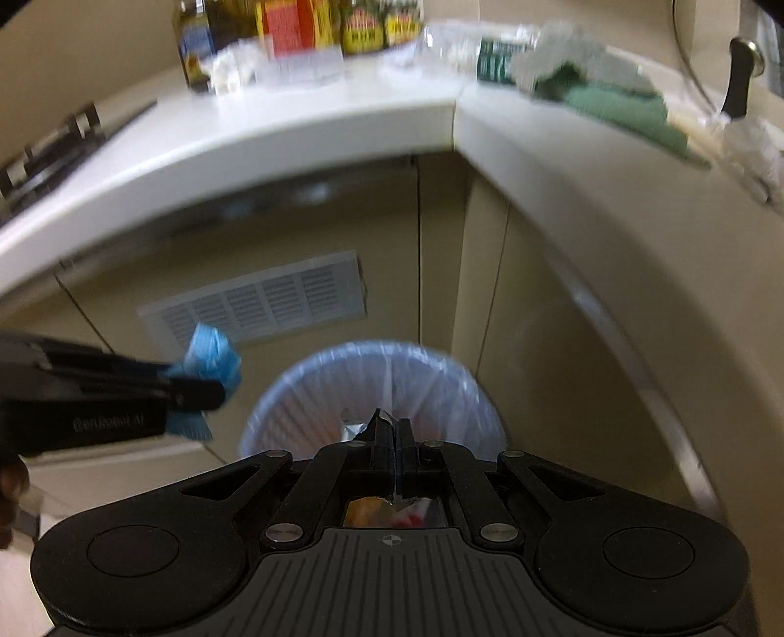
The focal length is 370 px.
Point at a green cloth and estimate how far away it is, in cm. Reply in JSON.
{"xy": [623, 108], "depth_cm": 19.1}
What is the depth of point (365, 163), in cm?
26.3
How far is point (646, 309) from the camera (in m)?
0.112
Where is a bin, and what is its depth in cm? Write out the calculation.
Position in the image: (441, 377)
Edges: (259, 400), (489, 400)
Size in pixels = 489 - 259 = 230 px
Actual size ≈ 22.8 cm
Depth = focal length * actual size / size in pixels = 370 * 22.8 / 230 = 36.7 cm
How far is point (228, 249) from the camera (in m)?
0.289
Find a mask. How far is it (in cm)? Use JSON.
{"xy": [212, 355], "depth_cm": 21.3}
